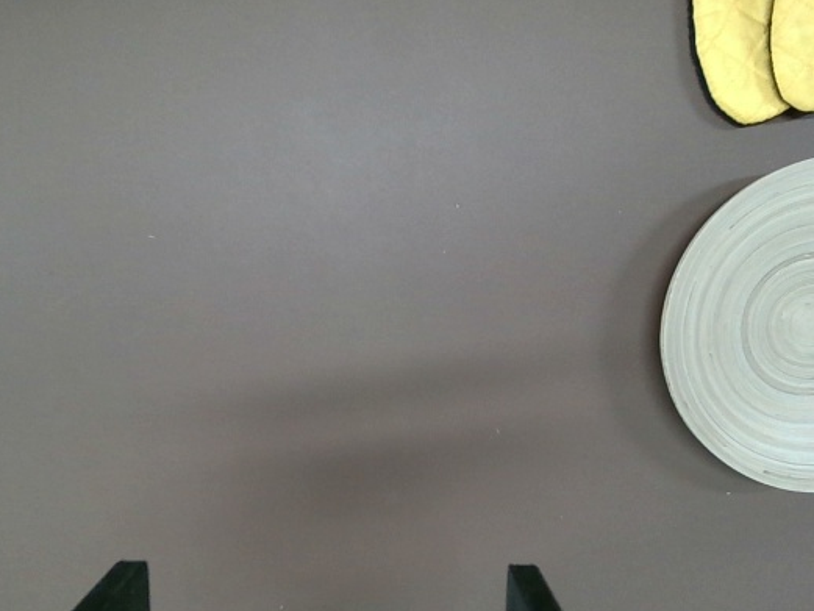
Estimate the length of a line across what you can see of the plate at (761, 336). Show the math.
Real size ≈ 27.0 cm
Edge pixels: (762, 178), (762, 482)
Size in the image = 482 - 178 = 304 px
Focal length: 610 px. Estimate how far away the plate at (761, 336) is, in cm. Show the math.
Distance from the camera = focal length · real size / size in the image = 610 · 27.0 / 304 = 54.2 cm
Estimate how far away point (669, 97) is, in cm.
52.6
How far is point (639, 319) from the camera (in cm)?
55.7
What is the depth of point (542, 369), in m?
0.564
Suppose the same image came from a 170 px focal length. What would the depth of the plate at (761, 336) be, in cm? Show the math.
Distance from the camera = focal length · real size / size in the image = 170 · 27.0 / 304 = 15.1 cm
